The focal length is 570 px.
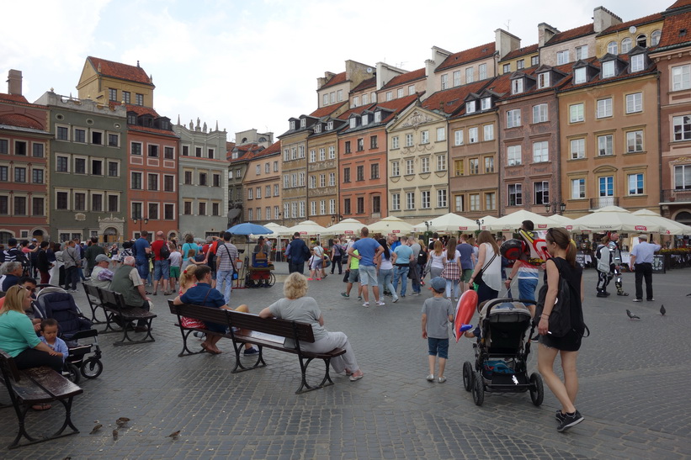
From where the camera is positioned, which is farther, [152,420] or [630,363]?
[630,363]

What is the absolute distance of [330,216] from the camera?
59781 millimetres

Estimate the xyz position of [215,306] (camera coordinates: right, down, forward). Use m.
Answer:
(-1.98, 1.16, 8.71)

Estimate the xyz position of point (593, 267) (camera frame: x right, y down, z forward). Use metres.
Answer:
(12.73, 1.90, 29.41)

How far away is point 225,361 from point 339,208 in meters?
51.0

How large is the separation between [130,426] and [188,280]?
393 centimetres

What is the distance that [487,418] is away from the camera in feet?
18.5

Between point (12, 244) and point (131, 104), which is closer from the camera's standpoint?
point (12, 244)

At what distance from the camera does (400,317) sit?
12383 mm

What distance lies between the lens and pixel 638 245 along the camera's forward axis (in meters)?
15.1

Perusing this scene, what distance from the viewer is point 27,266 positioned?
18688 mm

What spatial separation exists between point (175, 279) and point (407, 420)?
47.5 ft

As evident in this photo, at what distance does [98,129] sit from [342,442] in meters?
55.1

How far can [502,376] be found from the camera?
19.9 feet

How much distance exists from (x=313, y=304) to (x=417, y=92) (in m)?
52.0

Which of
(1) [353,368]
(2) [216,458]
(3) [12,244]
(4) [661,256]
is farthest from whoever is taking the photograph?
(4) [661,256]

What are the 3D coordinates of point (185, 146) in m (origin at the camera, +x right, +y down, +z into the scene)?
(-16.96, -8.84, 60.81)

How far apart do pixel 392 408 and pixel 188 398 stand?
2.28 m

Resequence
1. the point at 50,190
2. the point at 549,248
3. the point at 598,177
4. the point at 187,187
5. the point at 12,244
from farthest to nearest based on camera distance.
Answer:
the point at 187,187 → the point at 50,190 → the point at 598,177 → the point at 12,244 → the point at 549,248

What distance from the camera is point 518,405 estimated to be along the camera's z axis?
605 cm

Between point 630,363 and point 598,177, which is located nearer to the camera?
point 630,363

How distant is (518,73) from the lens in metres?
44.4

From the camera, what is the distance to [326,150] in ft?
200
